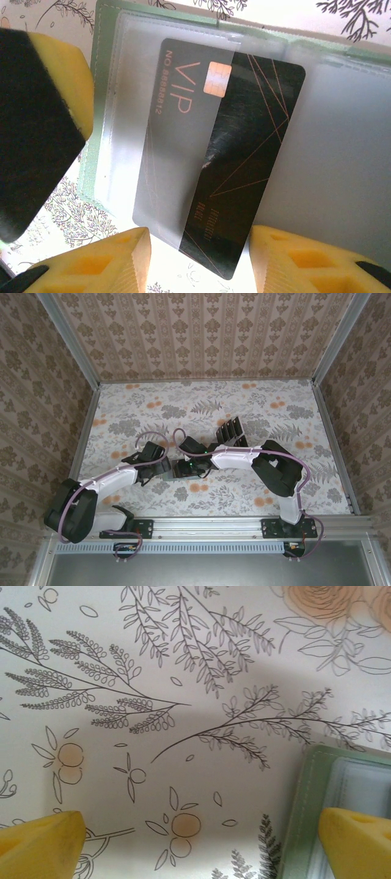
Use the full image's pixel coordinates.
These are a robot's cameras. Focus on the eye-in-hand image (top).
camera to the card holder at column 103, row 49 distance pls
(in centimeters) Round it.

About 12 cm.

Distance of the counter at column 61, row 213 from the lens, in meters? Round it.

About 0.16 m.

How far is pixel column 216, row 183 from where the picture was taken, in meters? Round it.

About 0.10 m.

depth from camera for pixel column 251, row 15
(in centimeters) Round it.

About 8 cm.

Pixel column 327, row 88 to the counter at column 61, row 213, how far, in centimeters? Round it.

About 18 cm.

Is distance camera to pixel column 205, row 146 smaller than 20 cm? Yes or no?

Yes.

